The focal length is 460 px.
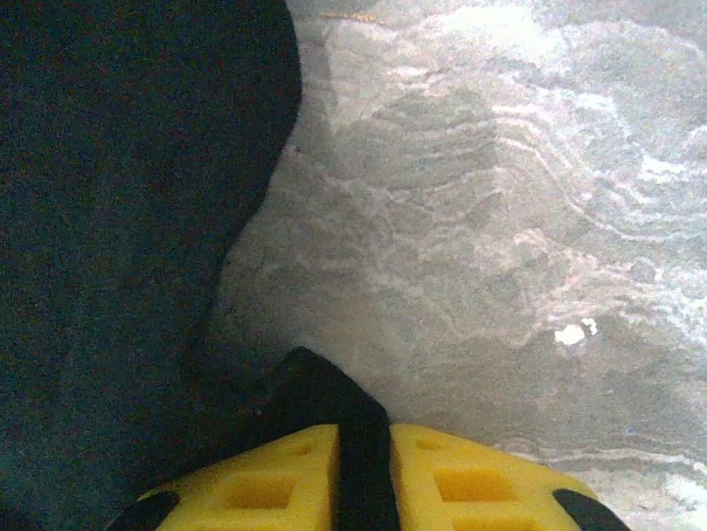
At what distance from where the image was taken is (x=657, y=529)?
0.09m

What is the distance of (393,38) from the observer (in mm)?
77

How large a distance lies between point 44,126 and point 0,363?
4.9 centimetres

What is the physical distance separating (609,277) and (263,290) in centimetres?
6.4

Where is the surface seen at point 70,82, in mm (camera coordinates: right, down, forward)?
(-52, -34, 84)

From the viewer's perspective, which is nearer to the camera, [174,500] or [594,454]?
[174,500]

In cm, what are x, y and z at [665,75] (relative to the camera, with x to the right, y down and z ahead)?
(5.1, -3.1, 7.3)

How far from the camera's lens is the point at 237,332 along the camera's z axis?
91 mm

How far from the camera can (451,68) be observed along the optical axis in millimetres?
77

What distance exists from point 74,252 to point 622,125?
0.334 feet

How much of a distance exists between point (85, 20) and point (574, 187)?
91 millimetres

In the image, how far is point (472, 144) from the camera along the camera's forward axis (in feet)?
0.26

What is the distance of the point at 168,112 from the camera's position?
0.08 metres

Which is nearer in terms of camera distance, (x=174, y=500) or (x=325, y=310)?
(x=174, y=500)

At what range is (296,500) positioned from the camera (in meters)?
0.06

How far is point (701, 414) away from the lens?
0.08 metres

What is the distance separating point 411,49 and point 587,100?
0.100 feet

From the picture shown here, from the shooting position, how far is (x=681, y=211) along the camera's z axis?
7.7 cm

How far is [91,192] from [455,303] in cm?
7.2

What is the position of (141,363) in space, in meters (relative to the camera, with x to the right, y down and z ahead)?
(-0.036, 0.017, 0.078)

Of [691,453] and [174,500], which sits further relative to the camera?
[691,453]
